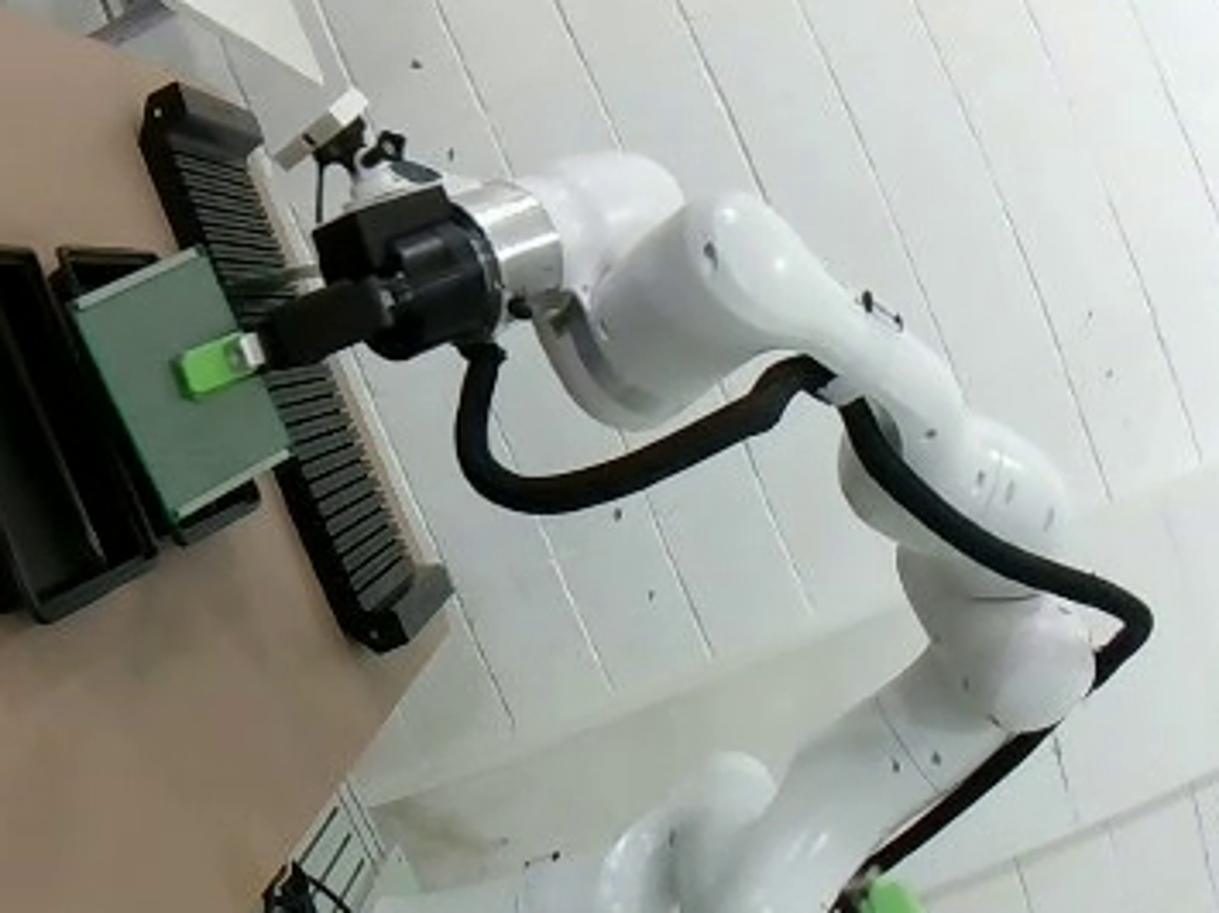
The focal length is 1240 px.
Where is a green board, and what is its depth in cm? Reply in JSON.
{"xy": [197, 444], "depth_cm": 59.8}
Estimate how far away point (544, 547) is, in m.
2.21
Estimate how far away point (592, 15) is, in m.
2.05
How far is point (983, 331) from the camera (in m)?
2.06
